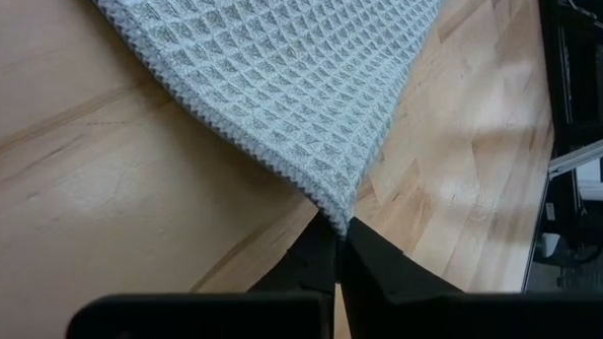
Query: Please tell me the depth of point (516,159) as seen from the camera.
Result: I'd say 38.2 centimeters.
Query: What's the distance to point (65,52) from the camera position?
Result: It's roughly 7.5 centimeters from the lens.
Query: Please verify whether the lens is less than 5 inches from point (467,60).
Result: no
